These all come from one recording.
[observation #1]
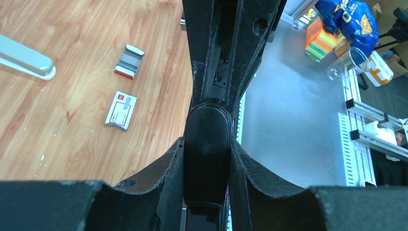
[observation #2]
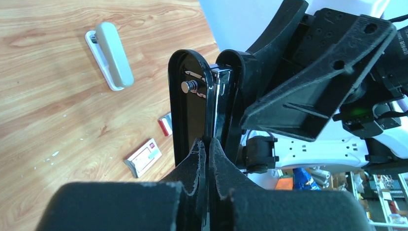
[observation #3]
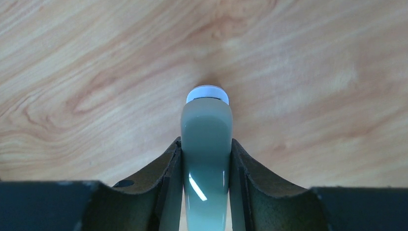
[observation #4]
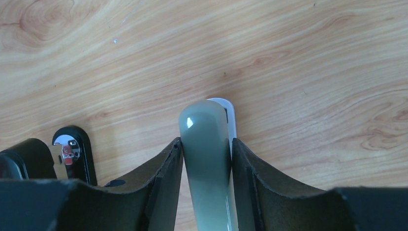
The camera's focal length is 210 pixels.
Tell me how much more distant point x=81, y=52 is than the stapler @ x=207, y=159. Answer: Something like 69 mm.
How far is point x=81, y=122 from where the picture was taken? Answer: Depth: 204 mm.
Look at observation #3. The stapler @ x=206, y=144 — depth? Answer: Roughly 113 mm.
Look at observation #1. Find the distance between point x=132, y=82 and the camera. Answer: Roughly 432 mm.
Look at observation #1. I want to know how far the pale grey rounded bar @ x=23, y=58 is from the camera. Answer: Its depth is about 333 mm.
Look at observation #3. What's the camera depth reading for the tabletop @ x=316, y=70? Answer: Depth: 144 mm.
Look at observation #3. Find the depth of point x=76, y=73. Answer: Roughly 164 mm from the viewpoint.
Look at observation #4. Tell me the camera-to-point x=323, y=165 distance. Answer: Estimated at 162 mm.
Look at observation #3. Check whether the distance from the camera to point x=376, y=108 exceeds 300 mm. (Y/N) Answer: N
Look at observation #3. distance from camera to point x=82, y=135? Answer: Depth: 182 mm.
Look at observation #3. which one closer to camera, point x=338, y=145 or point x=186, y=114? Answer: The nearer one is point x=186, y=114.
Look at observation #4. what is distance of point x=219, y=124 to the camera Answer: About 125 mm from the camera.
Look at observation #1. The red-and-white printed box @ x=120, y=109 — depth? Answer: 392 mm or so.
